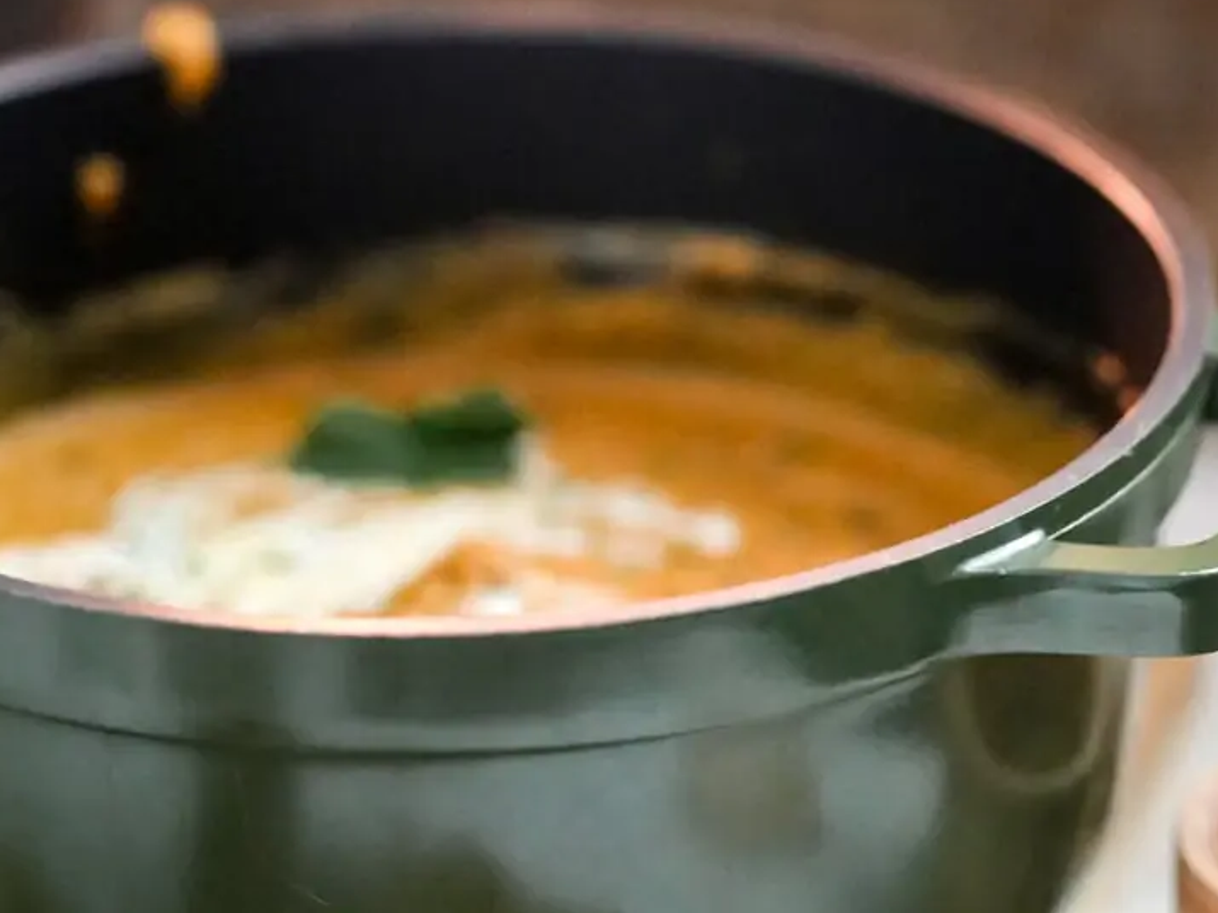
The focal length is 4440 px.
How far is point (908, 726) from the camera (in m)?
0.587
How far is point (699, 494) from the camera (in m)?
0.732
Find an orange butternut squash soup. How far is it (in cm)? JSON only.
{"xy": [486, 438], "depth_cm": 72.8}
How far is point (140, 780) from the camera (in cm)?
57.7
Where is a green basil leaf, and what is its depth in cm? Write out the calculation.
Position in the image: (414, 443)
Opposite edges: (292, 450), (527, 430)
Size in pixels = √((527 − 292)² + (450 − 430)²) = 236 px
Physical size ≈ 3.8 cm
Distance = focal length × physical size ÷ size in pixels = 4440 × 3.8 ÷ 236 = 71.5 cm
